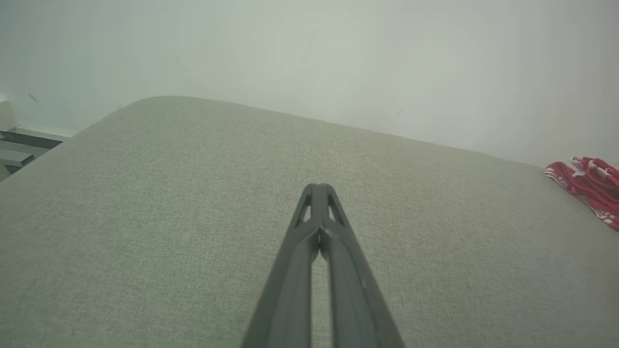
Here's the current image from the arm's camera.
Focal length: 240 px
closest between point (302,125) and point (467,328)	point (467,328)
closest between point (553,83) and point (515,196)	point (515,196)
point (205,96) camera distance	64 centimetres
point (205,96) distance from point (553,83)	95 centimetres
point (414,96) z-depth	63 centimetres
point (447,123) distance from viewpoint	67 centimetres
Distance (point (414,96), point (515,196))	37 centimetres
